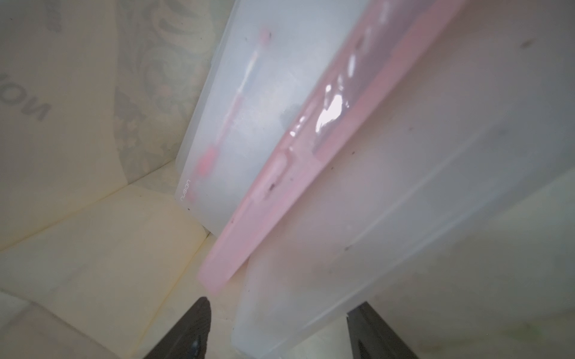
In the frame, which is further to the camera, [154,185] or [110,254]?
[154,185]

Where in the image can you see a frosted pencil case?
[404, 186]

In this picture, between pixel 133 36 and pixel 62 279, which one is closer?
pixel 62 279

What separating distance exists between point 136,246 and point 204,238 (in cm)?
6.0

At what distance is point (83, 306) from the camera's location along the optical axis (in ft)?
0.386

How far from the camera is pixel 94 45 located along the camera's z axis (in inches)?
5.61

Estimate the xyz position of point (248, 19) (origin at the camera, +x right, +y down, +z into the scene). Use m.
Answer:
(-0.017, -0.088, 0.113)

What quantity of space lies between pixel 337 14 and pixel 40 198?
0.214m

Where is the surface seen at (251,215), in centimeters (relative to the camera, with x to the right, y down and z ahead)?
(-1.3, 1.2, 9.3)

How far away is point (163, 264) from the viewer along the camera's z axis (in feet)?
0.530

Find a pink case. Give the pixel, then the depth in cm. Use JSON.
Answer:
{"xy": [311, 161], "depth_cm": 7.6}

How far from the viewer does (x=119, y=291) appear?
133 millimetres

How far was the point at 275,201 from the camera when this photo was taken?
0.281 feet

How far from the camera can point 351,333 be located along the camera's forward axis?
90mm

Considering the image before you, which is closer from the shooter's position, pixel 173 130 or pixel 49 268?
pixel 49 268

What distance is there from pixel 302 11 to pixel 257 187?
0.088 metres

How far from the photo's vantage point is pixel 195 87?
0.211 meters

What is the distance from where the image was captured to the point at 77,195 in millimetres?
161

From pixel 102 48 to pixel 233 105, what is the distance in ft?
0.349
